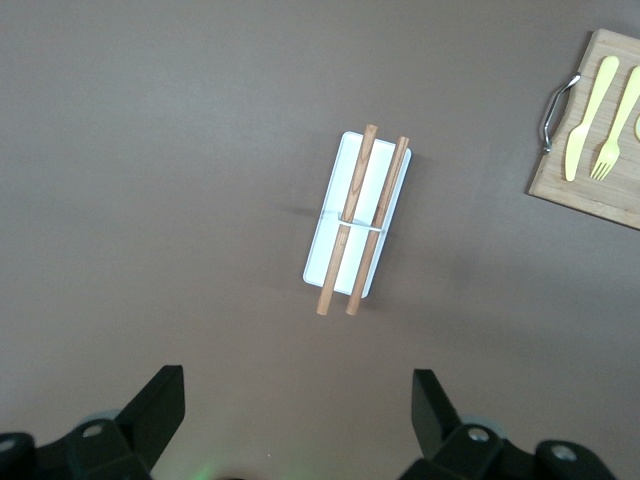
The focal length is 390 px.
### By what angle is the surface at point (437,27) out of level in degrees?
0

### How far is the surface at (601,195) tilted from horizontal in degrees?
4

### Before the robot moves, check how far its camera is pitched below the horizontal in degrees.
81

